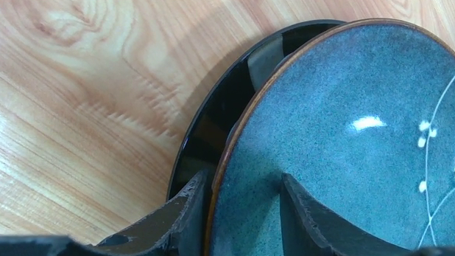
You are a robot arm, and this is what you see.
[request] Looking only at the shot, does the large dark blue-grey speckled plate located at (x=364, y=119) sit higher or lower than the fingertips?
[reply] Higher.
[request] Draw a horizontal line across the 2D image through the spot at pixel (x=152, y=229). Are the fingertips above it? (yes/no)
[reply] Yes.
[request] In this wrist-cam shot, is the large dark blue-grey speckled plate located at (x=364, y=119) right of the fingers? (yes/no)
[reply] Yes.
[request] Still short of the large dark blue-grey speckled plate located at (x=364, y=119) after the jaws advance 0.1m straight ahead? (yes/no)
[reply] No.
